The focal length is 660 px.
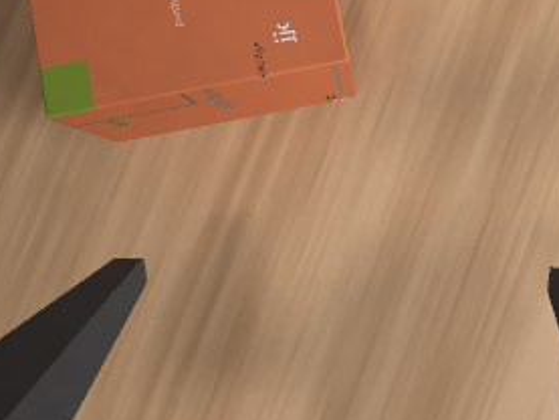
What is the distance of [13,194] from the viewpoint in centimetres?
26.6

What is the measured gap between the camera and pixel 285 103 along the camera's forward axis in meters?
0.240

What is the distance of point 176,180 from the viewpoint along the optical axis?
25.7 centimetres

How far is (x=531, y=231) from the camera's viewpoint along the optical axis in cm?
23.7

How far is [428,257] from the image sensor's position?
242mm

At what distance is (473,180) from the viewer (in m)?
0.240
